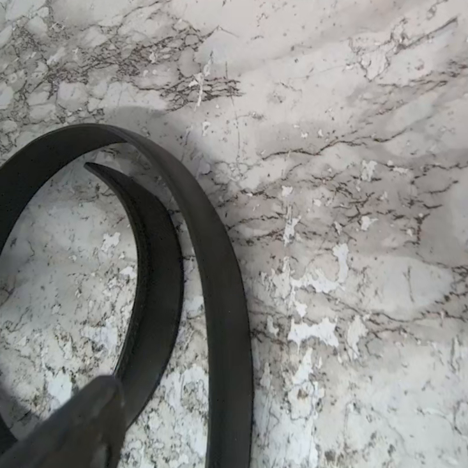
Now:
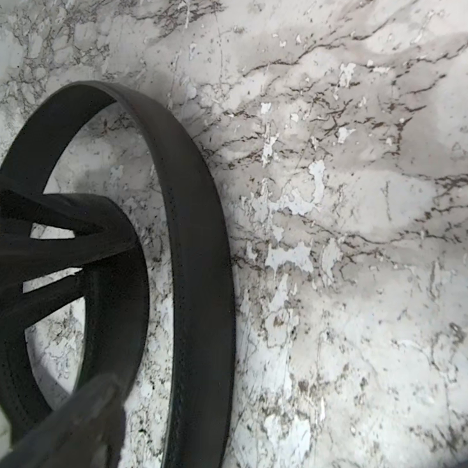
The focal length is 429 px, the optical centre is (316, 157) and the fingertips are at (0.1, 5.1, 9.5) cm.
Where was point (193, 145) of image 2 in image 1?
[211, 220]
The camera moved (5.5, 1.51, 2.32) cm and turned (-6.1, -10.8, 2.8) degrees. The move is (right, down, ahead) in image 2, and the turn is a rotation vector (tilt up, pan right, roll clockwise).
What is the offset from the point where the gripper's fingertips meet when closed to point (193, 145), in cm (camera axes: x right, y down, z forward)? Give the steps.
Match in image 1: (211, 220)
Lens distortion: small
With the camera's turn undone = (211, 220) rotated by (6.1, 10.8, -2.8) degrees = (296, 176)
Parallax in x = 296 - 193 = 103 px
Pixels from centre = 296 - 316 = -20 px
Depth = (focal length * move right - pixels from centre * move ahead) / parallax = (429 * 5.5 - (-20) * 2.32) / 103 = (2359.5 - (-46.4)) / 103 = 2405.9 / 103 = 23.4 cm
Right of the camera = (x - centre x) * depth / focal length = (193 - 316) * 23.4 / 429 = -6.7 cm
Down from the camera = (y - centre y) * depth / focal length = (145 - 157) * 23.4 / 429 = -0.7 cm
Offset = (right, down, depth) - fingertips = (-6.7, -0.7, 23.4) - (0.1, 5.1, 9.5) = (-6.8, -5.8, 13.9) cm
Between the fingers? no
